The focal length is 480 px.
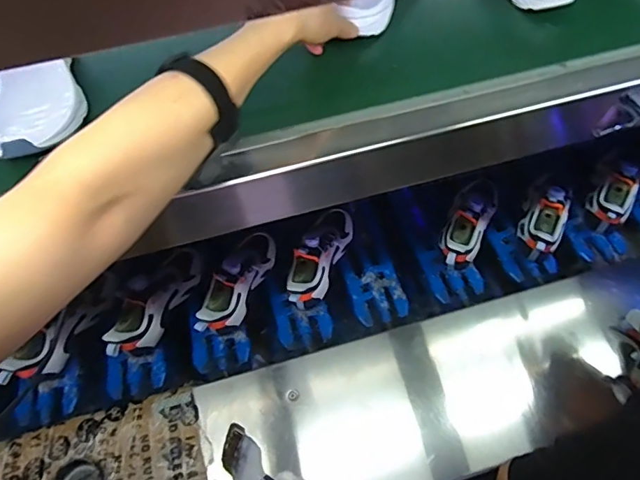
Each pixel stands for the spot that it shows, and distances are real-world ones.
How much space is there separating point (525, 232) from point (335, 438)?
0.748 meters

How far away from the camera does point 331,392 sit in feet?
4.028

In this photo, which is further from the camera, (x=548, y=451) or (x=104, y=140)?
(x=548, y=451)

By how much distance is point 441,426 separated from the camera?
118.8 centimetres

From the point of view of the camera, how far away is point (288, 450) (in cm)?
102.6

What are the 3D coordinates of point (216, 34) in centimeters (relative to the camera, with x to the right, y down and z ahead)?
(-3.6, -7.3, 17.4)

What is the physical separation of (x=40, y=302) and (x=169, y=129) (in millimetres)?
138

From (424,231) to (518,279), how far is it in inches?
7.64

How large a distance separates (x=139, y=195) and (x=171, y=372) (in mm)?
590

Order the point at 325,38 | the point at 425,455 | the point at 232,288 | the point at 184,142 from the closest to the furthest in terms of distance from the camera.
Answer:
1. the point at 184,142
2. the point at 325,38
3. the point at 232,288
4. the point at 425,455

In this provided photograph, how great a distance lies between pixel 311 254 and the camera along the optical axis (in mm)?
783

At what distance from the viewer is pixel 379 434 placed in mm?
1222

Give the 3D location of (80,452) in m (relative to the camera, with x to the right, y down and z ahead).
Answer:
(-0.342, 0.306, 0.706)

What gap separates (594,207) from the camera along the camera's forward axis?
2.656 feet

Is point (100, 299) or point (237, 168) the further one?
point (100, 299)

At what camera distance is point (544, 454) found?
58.2cm

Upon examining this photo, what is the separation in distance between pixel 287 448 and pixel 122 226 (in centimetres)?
83.8

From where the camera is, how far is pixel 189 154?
36.5cm

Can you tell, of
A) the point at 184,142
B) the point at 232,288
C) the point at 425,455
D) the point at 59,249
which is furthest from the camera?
the point at 425,455

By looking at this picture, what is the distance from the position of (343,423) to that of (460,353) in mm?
413

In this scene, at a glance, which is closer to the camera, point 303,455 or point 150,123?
point 150,123

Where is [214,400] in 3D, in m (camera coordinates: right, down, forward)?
(-0.157, 0.243, 0.729)

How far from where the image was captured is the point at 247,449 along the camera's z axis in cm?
42.5
